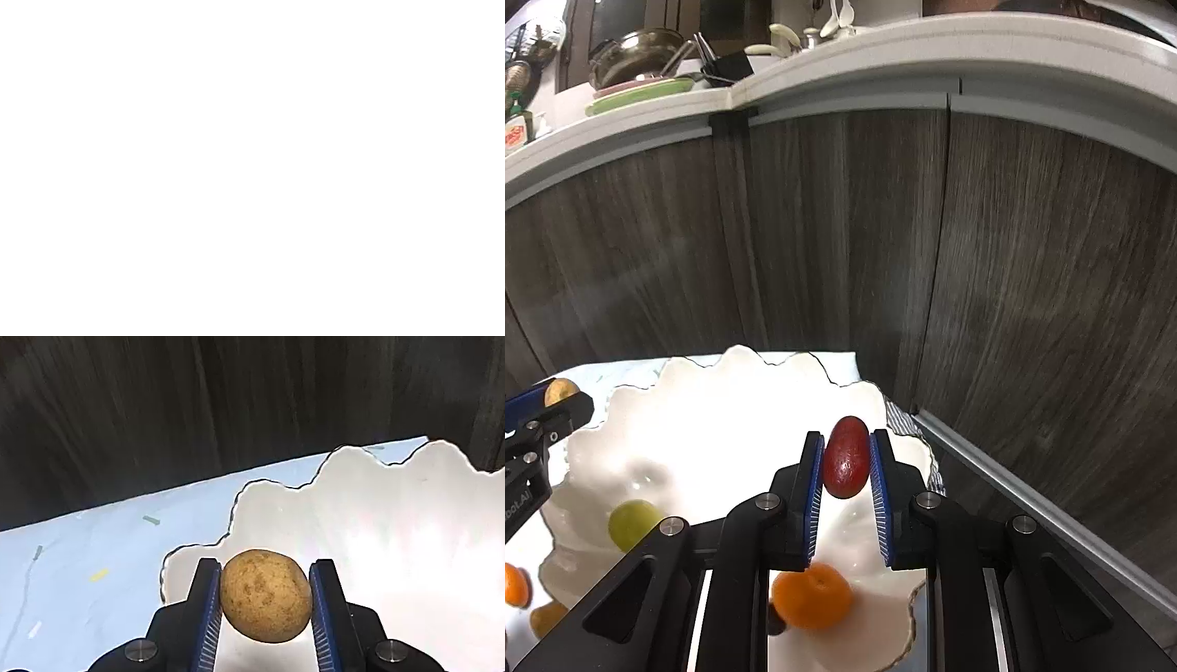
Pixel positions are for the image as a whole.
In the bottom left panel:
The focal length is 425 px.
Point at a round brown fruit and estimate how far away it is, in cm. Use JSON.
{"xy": [265, 596], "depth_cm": 10.3}
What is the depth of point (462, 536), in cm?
24.8
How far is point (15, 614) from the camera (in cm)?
25.2
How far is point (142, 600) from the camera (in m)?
0.262
